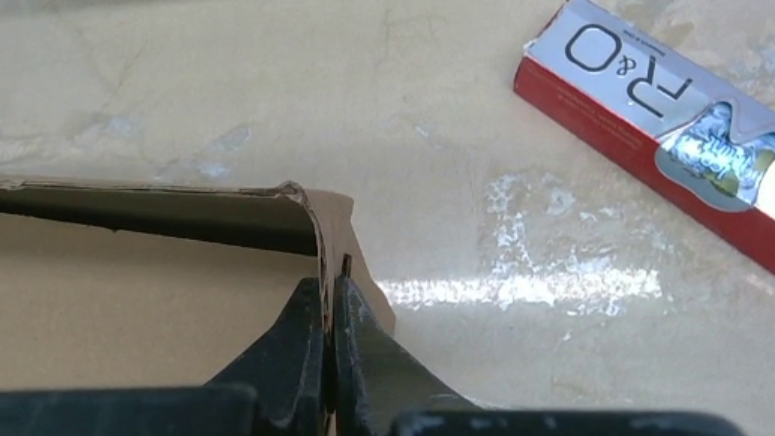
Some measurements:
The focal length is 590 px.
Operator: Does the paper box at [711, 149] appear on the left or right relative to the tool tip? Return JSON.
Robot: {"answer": "right"}
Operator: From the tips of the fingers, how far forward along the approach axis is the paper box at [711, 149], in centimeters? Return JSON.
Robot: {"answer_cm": 12.5}
